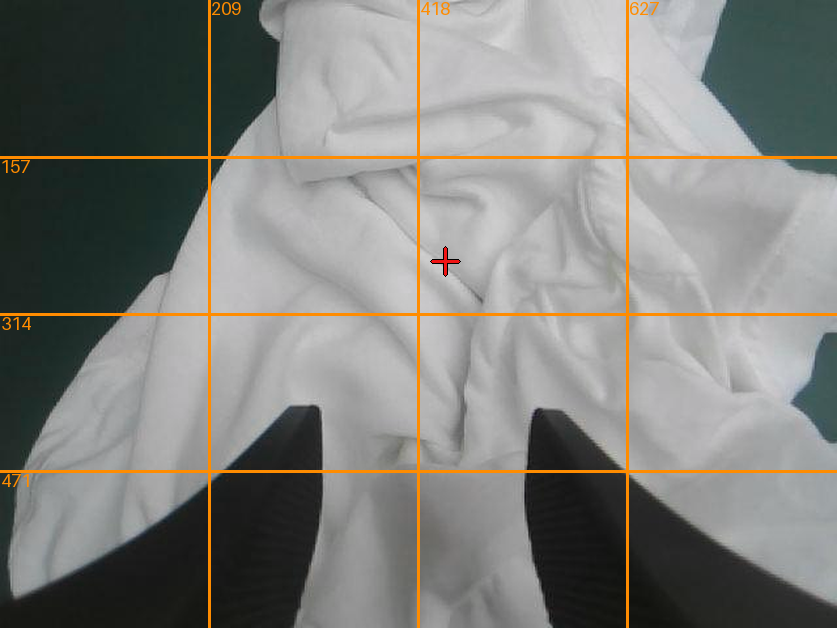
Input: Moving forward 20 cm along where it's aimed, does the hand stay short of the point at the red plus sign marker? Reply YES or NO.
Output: NO.
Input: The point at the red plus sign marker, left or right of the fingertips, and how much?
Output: 0.8 cm to the right.
